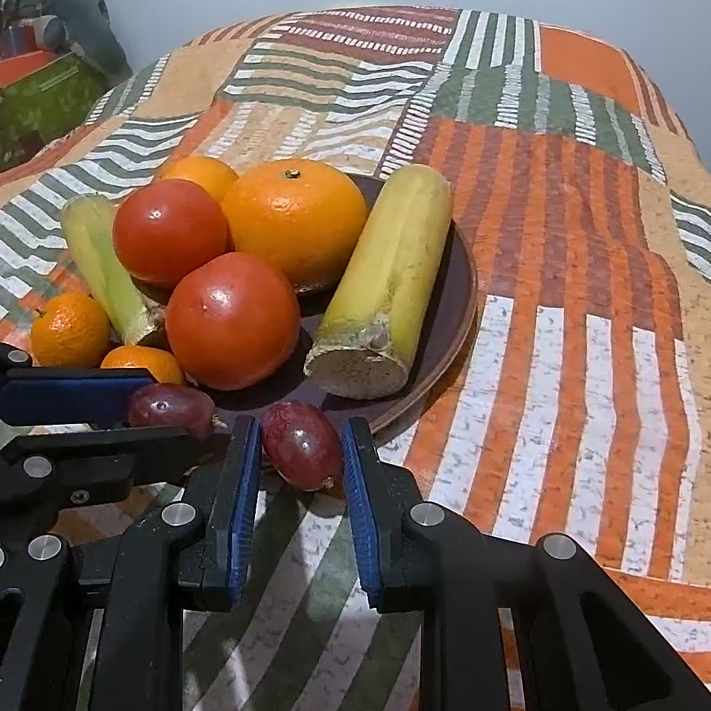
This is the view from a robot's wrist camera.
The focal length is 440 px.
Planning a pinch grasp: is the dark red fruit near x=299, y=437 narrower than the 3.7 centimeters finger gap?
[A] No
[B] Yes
[B] Yes

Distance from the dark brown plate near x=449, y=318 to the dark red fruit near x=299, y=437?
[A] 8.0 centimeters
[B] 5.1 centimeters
[A] 8.0 centimeters

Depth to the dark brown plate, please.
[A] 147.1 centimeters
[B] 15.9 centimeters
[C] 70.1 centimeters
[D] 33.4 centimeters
[B] 15.9 centimeters

